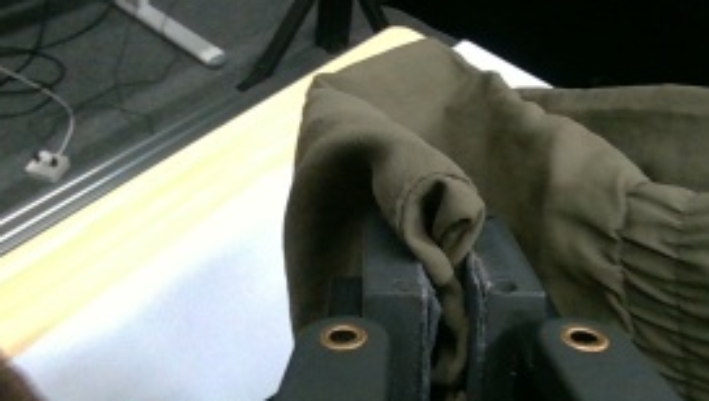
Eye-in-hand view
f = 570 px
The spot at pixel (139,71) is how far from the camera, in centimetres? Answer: 165.9
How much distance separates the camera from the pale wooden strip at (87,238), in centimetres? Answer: 47.0
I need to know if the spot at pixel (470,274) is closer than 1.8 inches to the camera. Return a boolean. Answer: False
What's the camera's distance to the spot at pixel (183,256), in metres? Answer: 0.446
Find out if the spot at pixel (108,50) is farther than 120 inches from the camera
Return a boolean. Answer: False
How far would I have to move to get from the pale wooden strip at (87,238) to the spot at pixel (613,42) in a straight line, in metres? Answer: 1.155
